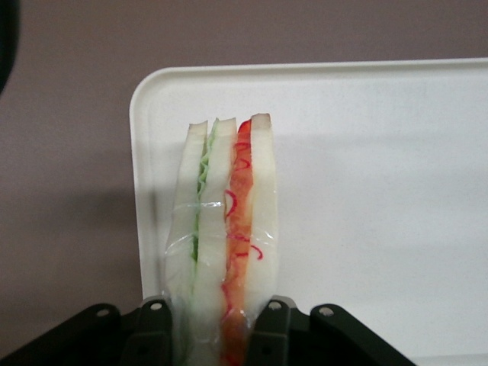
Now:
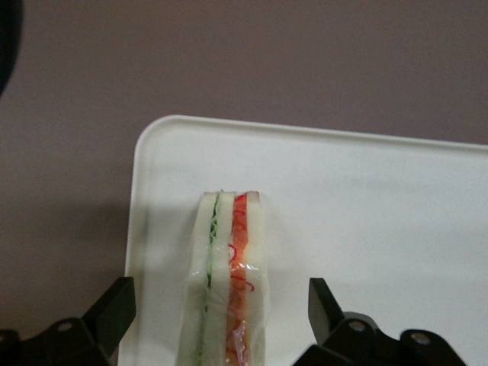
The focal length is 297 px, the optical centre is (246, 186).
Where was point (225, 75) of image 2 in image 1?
[214, 17]
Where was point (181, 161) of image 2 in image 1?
[180, 119]
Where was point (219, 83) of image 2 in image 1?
[209, 27]
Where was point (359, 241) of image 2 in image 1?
[381, 181]
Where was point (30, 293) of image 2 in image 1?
[48, 274]
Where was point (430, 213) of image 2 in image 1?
[457, 143]
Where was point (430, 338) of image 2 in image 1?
on the gripper
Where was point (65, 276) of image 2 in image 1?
[80, 254]
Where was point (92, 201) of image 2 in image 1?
[94, 174]
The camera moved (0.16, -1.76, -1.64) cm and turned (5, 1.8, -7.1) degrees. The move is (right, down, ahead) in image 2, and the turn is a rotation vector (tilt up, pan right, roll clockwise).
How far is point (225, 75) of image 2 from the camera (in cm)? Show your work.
In image 1: (214, 17)
Lens distortion: small
Corrected for the turn = (214, 17) rotated by (-5, -1.8, 7.1) degrees = (225, 46)
Shift in y = 46 − 75 = -29 px
Pixels from centre = 46 − 186 = -140 px
Depth = (focal length × move down − pixels from centre × move ahead) ÷ shift = (297 × (-1.76) − (-140) × (-1.64)) ÷ (-29) = (-522.72 − 229.6) ÷ (-29) = -752.32 ÷ (-29) = 25.9 cm
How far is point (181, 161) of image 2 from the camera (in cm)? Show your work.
In image 1: (180, 119)
Lens distortion: small
Corrected for the turn = (180, 119) rotated by (-5, -1.8, 7.1) degrees = (178, 137)
Shift in y = 137 − 161 = -24 px
Pixels from centre = 137 − 186 = -49 px
Depth = (focal length × move down − pixels from centre × move ahead) ÷ shift = (297 × (-1.76) − (-49) × (-1.64)) ÷ (-24) = (-522.72 − 80.36) ÷ (-24) = -603.08 ÷ (-24) = 25.1 cm
